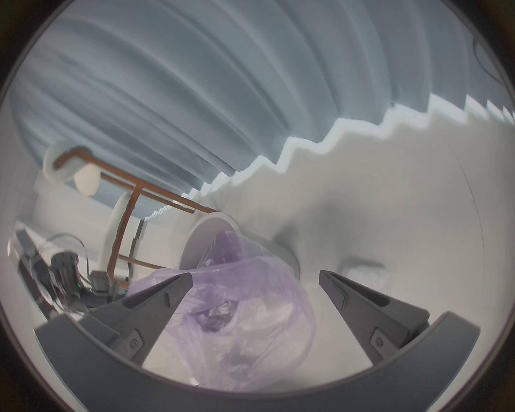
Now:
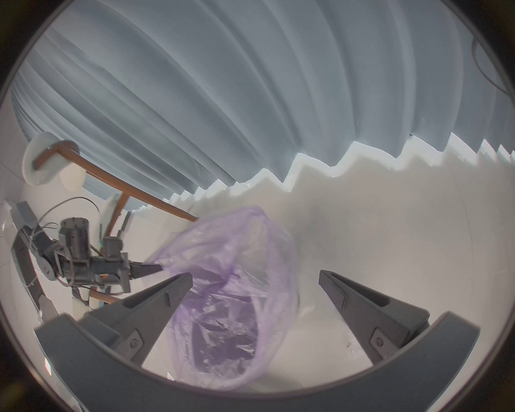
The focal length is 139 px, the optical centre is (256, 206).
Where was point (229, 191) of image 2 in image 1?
[231, 181]
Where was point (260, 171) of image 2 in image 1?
[257, 158]
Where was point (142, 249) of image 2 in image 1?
[157, 253]
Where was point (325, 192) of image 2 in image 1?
[315, 167]
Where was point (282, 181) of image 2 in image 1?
[275, 163]
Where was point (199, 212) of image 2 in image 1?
[207, 205]
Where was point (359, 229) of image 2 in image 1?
[349, 194]
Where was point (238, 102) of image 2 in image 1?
[226, 97]
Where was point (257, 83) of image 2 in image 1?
[240, 80]
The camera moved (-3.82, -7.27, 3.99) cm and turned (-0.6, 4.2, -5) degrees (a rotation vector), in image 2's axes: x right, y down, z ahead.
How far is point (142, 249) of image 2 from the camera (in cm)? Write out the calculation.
Match in image 1: (157, 253)
Lens distortion: too large to triangulate
Depth ≈ 103.9 cm
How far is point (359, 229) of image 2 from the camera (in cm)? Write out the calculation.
Match in image 1: (349, 194)
Lens distortion: too large to triangulate
Depth ≈ 30.3 cm
